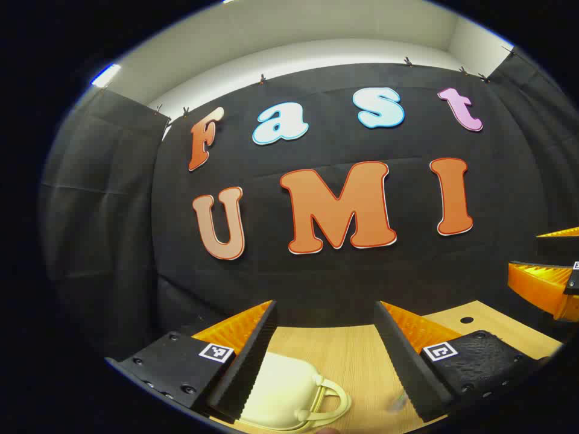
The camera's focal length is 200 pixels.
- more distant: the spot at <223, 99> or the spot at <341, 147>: the spot at <223, 99>
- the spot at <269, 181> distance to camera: 65.8 cm
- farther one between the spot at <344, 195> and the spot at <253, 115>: the spot at <253, 115>
